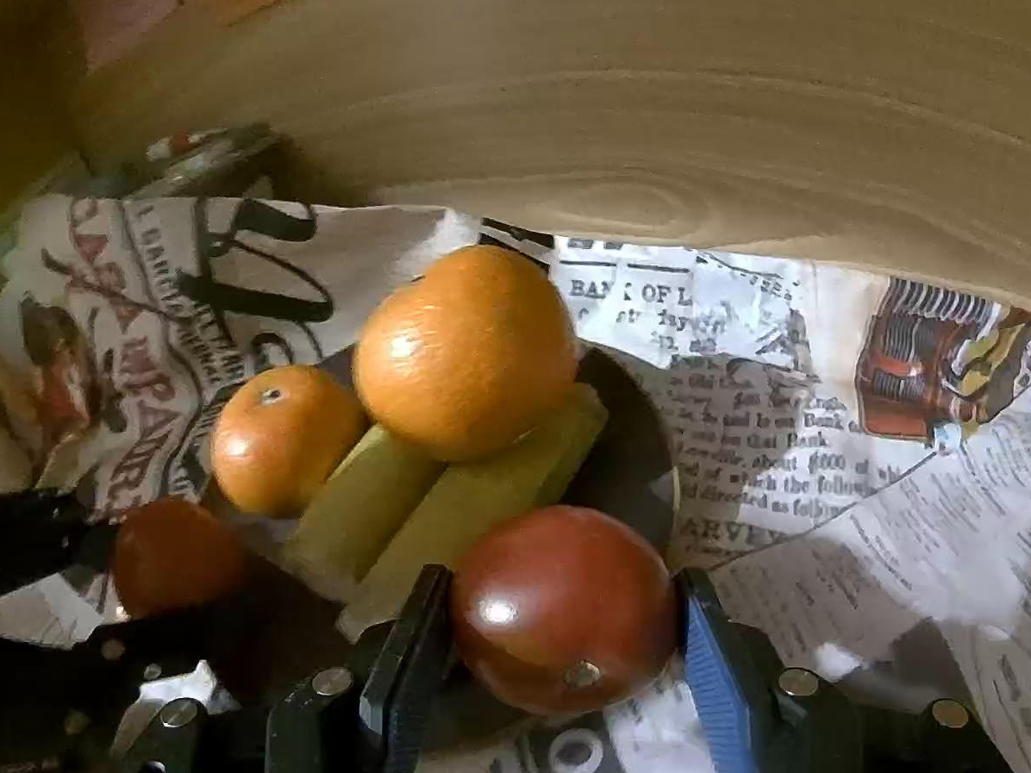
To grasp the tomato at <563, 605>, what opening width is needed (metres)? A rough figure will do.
0.05 meters.

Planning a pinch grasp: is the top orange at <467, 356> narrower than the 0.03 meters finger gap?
No.

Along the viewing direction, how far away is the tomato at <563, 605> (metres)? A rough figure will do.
0.10 meters.

